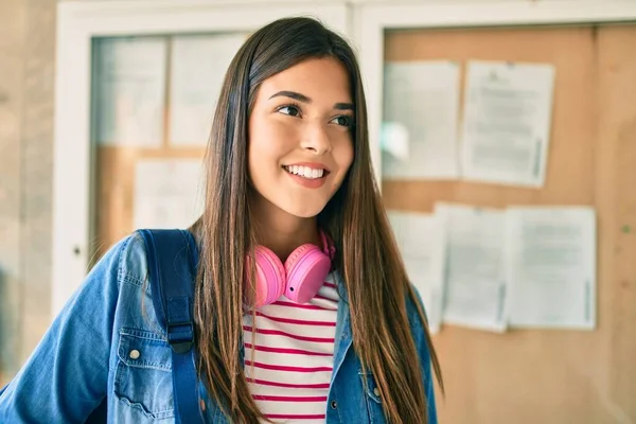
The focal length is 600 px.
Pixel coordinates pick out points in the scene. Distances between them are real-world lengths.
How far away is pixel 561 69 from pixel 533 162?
0.28 meters

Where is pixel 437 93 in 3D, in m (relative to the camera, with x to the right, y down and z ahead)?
(0.36, -0.36, 1.83)

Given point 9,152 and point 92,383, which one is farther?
point 9,152

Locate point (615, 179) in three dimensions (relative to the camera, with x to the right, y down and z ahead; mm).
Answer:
(862, -94, 1753)

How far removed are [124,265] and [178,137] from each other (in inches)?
40.3

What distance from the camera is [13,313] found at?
2025mm

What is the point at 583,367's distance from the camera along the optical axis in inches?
69.1

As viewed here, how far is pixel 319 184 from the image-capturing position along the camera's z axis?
3.56 ft

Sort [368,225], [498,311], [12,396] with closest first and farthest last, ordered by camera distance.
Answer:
1. [12,396]
2. [368,225]
3. [498,311]

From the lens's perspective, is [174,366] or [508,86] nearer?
[174,366]

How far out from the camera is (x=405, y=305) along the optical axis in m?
1.21

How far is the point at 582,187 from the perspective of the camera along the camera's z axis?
1767mm

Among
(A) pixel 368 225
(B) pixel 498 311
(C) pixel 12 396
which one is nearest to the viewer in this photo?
(C) pixel 12 396

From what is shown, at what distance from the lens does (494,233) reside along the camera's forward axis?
1802 mm

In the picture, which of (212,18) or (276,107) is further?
(212,18)

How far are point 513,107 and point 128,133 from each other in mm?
1226

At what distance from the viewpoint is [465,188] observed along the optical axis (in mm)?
1822

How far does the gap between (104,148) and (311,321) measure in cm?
121

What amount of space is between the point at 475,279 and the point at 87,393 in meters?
1.18

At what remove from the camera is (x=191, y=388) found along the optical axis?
979 millimetres

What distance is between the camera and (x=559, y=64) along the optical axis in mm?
1778

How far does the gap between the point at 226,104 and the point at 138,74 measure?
1.03 metres

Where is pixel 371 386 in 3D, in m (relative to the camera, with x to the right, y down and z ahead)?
(0.10, 0.33, 1.13)
